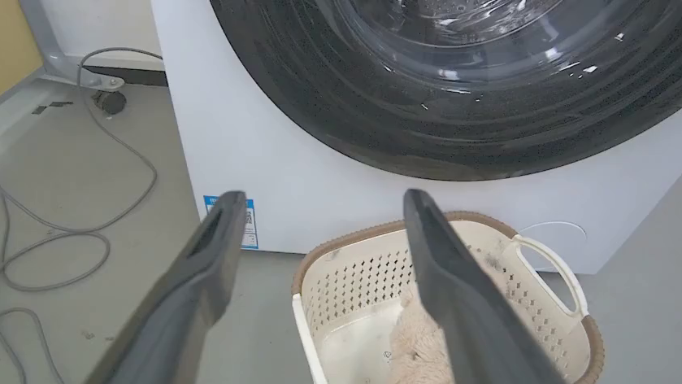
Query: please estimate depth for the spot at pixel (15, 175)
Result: around 77.6 cm
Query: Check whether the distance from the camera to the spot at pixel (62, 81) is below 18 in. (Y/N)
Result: N
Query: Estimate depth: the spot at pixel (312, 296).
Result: around 49.4 cm
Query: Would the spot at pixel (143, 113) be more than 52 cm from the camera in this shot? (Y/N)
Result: Y
